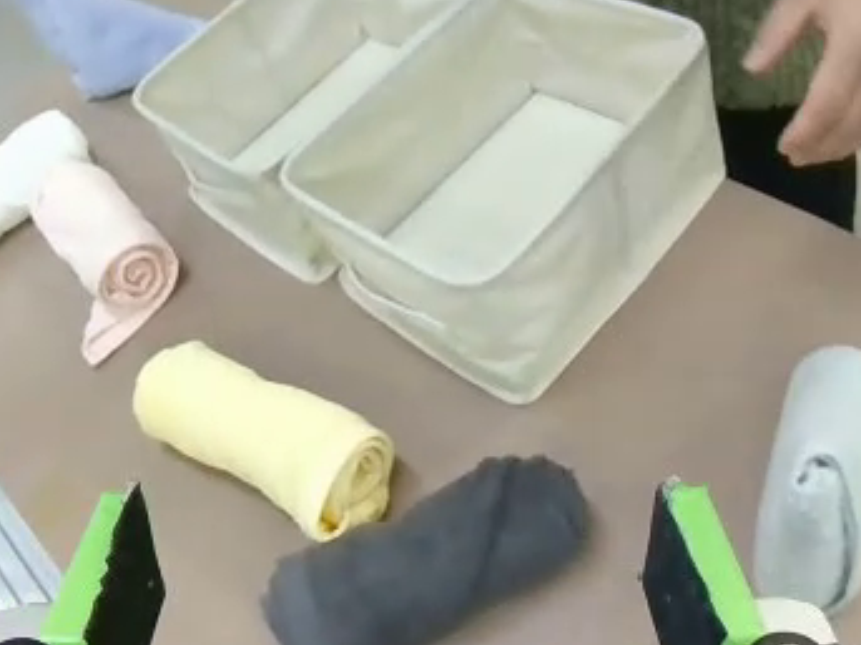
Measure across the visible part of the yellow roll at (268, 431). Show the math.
Physical span ≈ 7.3 cm
Edges: (240, 477), (295, 390)
Span in the image = √((295 - 240)² + (477 - 390)²) = 103 px
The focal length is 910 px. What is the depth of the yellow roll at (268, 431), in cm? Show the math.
Distance = focal length · physical span / span in the image = 910 · 7.3 / 103 = 64.5 cm
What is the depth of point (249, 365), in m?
0.757
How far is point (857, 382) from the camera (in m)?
0.523
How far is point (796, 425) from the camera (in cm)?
52.0
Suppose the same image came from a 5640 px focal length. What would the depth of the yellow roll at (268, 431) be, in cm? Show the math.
Distance = focal length · physical span / span in the image = 5640 · 7.3 / 103 = 399.7 cm
